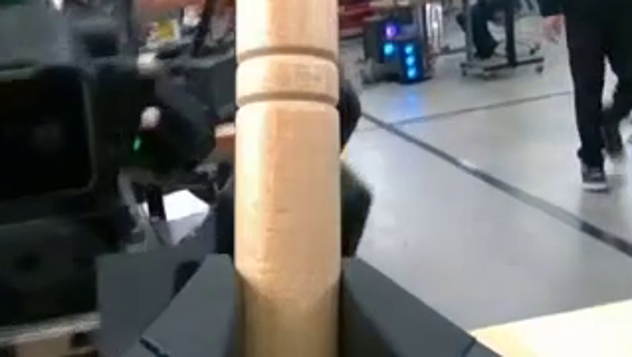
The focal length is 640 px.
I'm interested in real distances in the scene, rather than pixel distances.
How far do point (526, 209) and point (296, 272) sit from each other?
10.300ft

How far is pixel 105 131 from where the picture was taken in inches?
6.74

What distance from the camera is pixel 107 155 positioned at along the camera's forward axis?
6.85 inches

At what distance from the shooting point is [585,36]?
115.16 inches

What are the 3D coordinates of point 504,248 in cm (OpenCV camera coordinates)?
(74.8, 28.5, 272.3)

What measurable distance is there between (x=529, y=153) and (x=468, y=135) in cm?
58.5

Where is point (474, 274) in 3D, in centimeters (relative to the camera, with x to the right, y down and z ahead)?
(59.0, 36.5, 254.3)

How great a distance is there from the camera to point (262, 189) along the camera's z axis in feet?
0.319

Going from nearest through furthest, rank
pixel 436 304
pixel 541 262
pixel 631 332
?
pixel 631 332, pixel 436 304, pixel 541 262

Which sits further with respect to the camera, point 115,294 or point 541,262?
point 541,262

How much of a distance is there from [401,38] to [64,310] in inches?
229.70

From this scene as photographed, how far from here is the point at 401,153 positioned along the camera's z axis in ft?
13.706

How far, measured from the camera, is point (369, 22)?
5.778 meters

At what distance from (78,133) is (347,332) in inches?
4.01

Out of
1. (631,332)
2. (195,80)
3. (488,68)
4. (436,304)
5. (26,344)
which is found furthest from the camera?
(488,68)

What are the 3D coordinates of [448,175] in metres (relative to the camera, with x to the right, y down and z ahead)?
(0.716, -0.017, 3.682)

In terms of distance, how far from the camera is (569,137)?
4040mm

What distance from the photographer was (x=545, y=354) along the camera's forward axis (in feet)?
1.729

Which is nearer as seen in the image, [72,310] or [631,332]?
[72,310]

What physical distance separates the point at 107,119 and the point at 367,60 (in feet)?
19.289

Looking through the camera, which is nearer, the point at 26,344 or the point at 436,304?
the point at 26,344

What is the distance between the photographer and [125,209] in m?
0.182

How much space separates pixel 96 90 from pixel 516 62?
6098 millimetres
